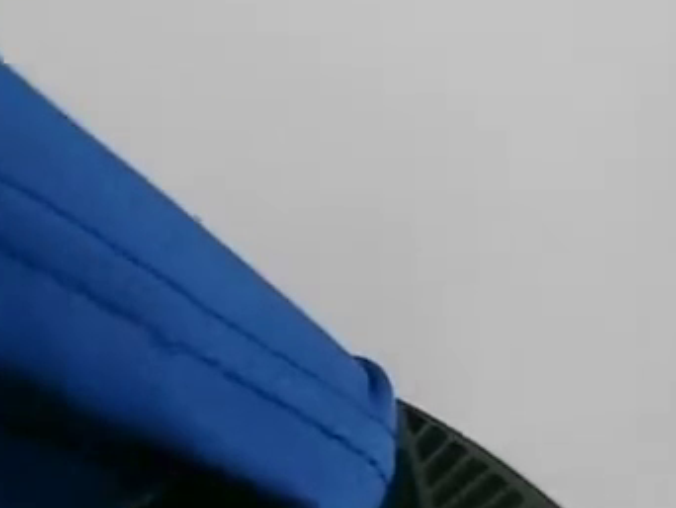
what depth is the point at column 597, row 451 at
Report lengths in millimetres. 488 millimetres
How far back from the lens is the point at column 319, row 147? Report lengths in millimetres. 473 millimetres
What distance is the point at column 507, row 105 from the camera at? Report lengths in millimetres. 467 millimetres
